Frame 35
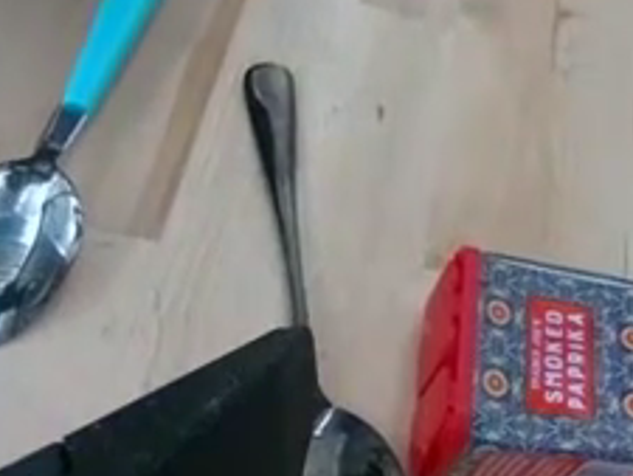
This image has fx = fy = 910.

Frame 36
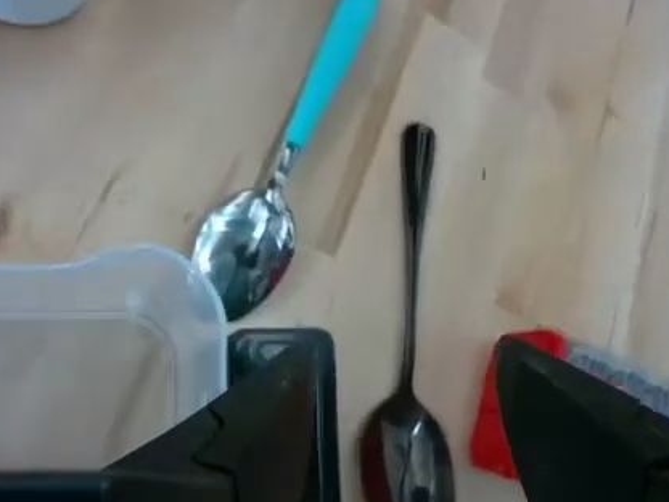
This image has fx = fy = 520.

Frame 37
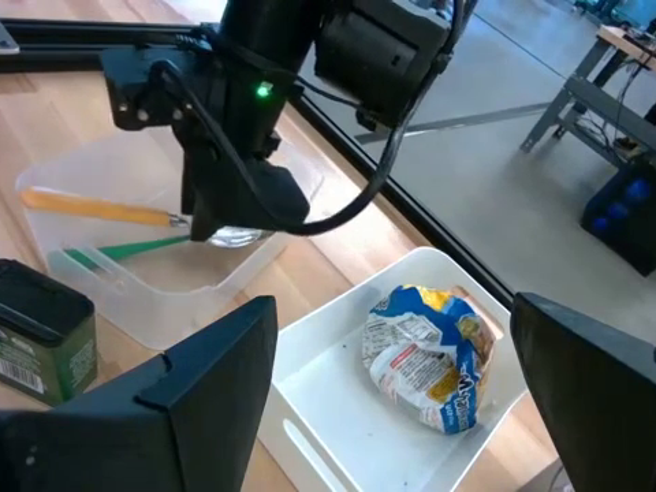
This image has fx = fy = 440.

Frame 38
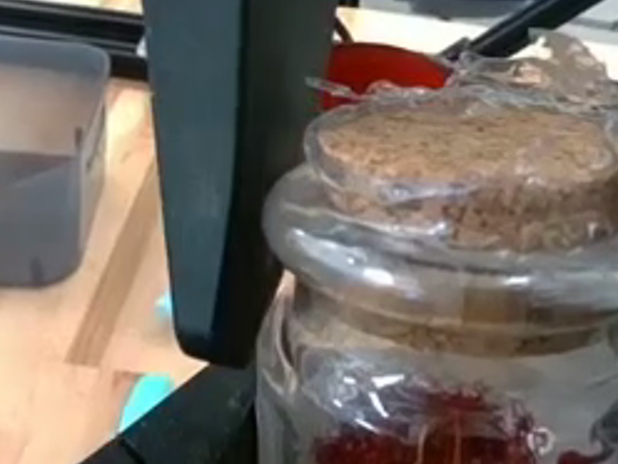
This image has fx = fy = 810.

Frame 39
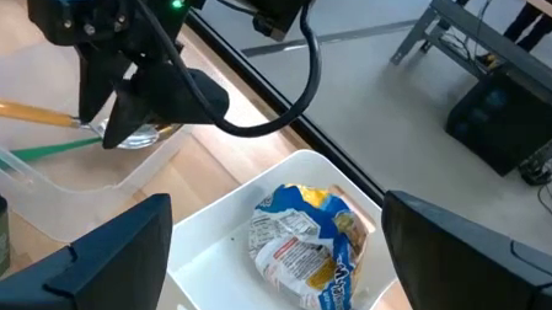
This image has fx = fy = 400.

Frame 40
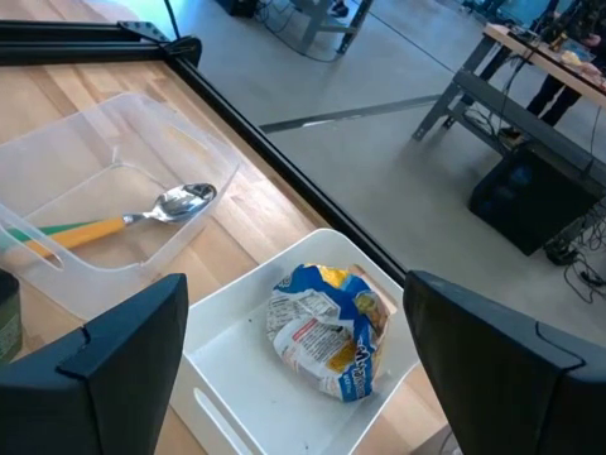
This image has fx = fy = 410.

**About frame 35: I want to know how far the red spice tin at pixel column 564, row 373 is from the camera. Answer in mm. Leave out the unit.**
263

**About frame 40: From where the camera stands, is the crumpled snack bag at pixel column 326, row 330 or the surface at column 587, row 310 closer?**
crumpled snack bag at pixel column 326, row 330

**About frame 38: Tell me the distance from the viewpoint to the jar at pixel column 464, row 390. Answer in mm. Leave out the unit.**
66

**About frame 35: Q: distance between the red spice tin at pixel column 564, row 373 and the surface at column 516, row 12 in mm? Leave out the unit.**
204

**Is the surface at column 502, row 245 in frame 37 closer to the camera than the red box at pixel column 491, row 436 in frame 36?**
No.

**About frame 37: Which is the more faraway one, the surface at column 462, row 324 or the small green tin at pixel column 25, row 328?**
surface at column 462, row 324

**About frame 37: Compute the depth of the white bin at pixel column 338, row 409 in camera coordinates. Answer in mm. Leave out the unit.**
338

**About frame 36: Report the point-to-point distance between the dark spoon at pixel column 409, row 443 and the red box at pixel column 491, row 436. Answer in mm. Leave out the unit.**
42

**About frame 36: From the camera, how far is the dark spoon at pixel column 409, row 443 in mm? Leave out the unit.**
211

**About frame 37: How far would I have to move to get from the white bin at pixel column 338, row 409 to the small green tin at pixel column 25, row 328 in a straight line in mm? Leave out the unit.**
208

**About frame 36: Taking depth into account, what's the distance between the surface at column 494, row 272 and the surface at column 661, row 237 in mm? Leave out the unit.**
132

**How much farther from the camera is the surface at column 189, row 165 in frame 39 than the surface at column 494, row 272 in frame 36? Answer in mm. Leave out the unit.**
152

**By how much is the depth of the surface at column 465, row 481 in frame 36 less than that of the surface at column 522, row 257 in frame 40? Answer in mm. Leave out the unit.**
2293

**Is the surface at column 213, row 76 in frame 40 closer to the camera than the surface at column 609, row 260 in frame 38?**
No.

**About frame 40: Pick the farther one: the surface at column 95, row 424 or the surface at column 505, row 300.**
surface at column 505, row 300

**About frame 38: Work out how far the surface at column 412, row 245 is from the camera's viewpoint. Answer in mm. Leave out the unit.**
65

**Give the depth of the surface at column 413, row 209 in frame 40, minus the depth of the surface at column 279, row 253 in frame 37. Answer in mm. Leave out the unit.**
1959

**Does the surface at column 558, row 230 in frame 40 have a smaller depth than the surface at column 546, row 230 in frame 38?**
No.

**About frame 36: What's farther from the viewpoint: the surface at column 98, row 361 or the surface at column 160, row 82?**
surface at column 160, row 82

